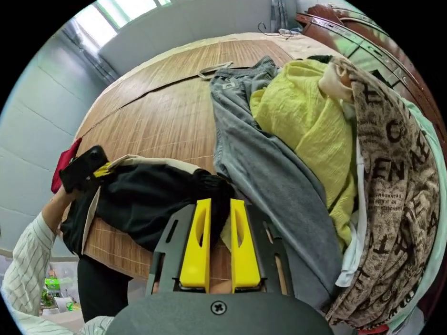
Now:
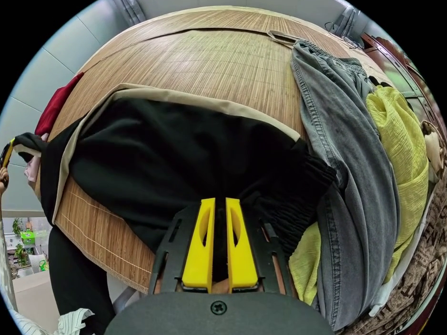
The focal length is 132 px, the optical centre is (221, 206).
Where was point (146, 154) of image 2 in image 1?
[133, 196]
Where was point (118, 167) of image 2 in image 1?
[121, 206]
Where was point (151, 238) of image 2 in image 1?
[141, 240]
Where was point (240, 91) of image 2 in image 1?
[179, 141]
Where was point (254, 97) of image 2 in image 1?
[187, 142]
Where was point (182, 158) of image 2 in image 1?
[150, 194]
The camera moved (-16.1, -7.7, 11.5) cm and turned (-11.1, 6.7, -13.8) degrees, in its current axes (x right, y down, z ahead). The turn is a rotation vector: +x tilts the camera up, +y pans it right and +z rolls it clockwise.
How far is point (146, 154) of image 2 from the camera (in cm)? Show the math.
Match in image 1: (133, 196)
Lens distortion: too large to triangulate
Estimated depth ≈ 19.3 cm
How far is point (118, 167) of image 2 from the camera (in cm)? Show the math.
Match in image 1: (121, 206)
Lens distortion: too large to triangulate
Estimated depth ≈ 19.3 cm
